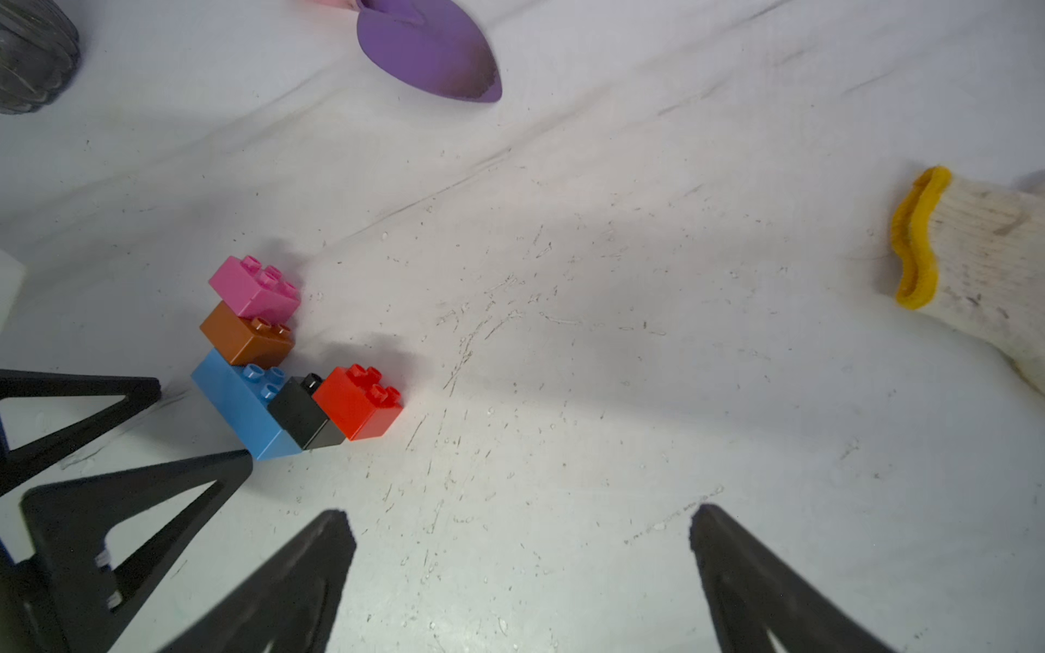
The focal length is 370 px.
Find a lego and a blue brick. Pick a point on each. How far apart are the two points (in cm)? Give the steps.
Lego: at (364, 406), depth ≈ 18.2 cm
Blue brick: at (241, 390), depth ≈ 19.4 cm
Difference in the image plane ≈ 7.1 cm
Depth difference = 19.4 - 18.2 = 1.2 cm
Distance = sqrt(difference in the image plane^2 + depth difference^2) = sqrt(7.1^2 + 1.2^2) = 7.2 cm
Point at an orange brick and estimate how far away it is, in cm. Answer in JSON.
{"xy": [248, 341], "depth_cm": 19.9}
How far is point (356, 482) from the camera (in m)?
0.21
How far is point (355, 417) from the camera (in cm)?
18.2
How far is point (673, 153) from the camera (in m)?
0.22
